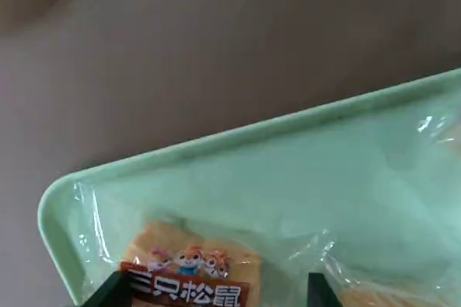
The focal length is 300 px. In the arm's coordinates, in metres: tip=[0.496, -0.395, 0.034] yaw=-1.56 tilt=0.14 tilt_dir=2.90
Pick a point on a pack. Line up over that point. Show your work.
Pack: pixel (190, 287)
Going straight down, the gripper lands at: (220, 276)
Error right in the image: about -0.013 m
Error up in the image: about 0.003 m
Image right, in the arm's axes = (cos(yaw), sin(yaw)) = (cos(-1.56), sin(-1.56)) = (0.011, -1.000)
Image up, in the arm's axes = (-sin(yaw), cos(yaw)) = (1.000, 0.011)
Move = error right * image right + error up * image up = -0.013 * (0.011, -1.000) + 0.003 * (1.000, 0.011) = (0.003, 0.013) m
Goal = tip + move = (0.496, -0.395) + (0.003, 0.013) = (0.499, -0.382) m
Length of the move = sqrt(0.003^2 + 0.013^2) = 0.013 m
Lined up already (within 0.02 m)? 0.013 < 0.02, so yes
